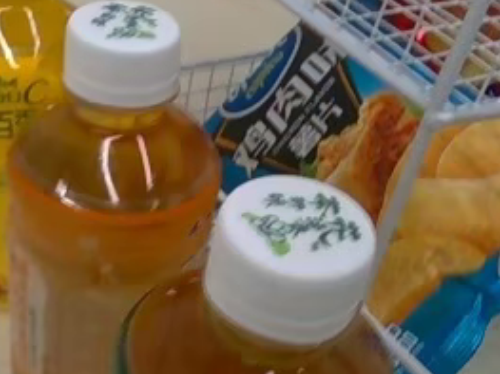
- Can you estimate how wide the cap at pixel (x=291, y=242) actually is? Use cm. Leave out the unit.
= 2.9
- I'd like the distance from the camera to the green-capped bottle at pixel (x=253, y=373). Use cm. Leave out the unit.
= 14.6
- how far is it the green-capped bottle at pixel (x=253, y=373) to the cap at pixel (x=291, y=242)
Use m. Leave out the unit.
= 0.029
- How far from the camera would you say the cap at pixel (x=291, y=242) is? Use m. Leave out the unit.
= 0.135
